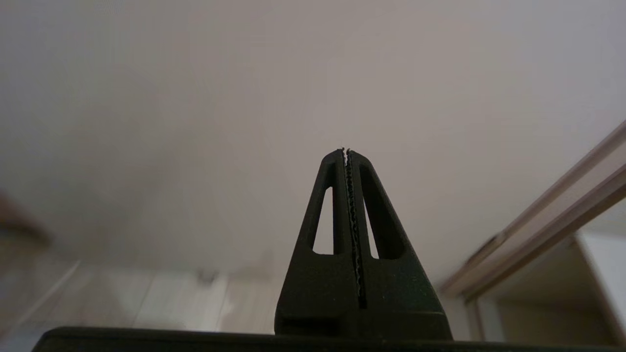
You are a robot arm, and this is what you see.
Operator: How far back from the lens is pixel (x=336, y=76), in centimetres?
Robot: 37.3
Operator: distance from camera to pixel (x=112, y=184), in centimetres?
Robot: 54.7
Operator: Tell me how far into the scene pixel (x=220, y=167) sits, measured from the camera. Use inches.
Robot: 19.9
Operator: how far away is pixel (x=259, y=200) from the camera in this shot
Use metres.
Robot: 0.571
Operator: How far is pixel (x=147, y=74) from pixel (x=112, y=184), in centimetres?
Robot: 26.5
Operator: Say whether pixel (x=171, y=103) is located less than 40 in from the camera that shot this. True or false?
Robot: True.
